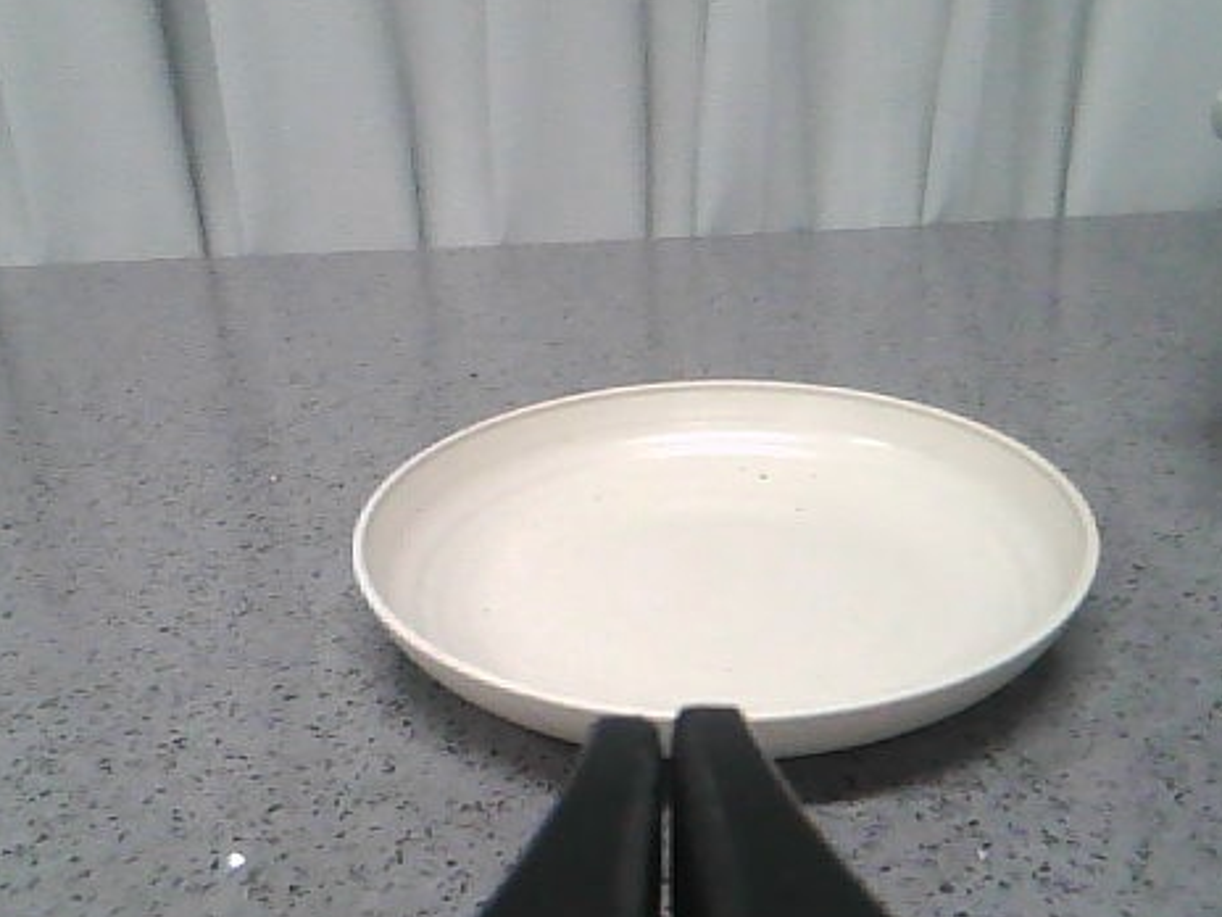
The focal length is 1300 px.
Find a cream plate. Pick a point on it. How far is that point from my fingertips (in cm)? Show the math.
Where the fingertips would meet: at (662, 797), depth: about 12.0 cm
Cream plate: at (838, 565), depth: about 37.1 cm
Forward = object depth - fingertip depth = 37.1 - 12.0 = 25.1 cm
Right of the fingertips: about 5.1 cm
Down from the fingertips: about -0.4 cm
Distance = sqrt(forward^2 + right^2 + down^2) = sqrt(25.1^2 + 5.1^2 + (-0.4)^2) = 25.6 cm
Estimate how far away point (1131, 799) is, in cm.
28.5
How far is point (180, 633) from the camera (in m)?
0.36
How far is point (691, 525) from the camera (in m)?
0.40
